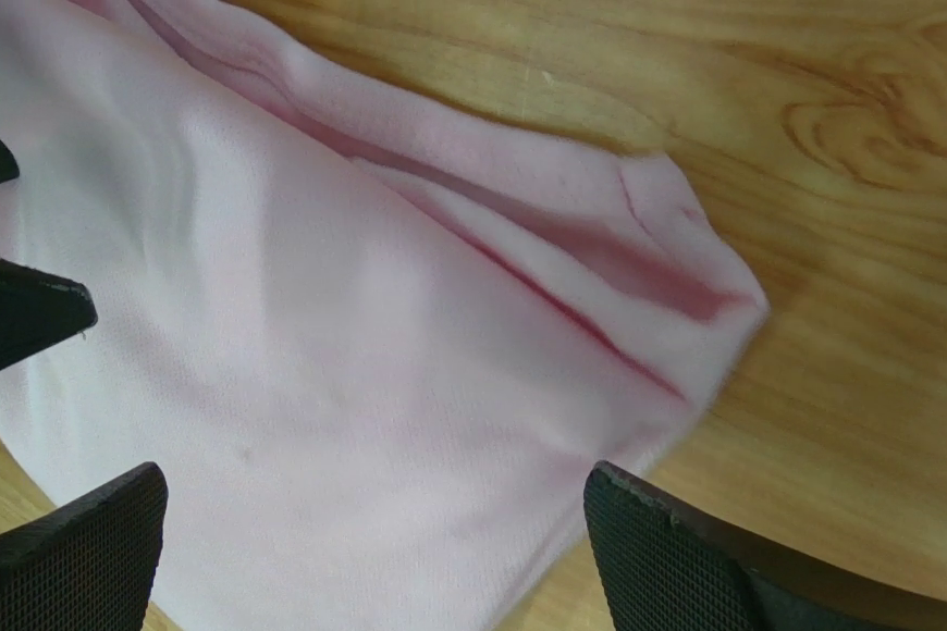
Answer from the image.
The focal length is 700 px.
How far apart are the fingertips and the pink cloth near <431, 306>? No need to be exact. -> 0.04 metres.
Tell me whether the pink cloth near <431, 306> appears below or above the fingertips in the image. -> Above.
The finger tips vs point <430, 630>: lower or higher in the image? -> Higher.
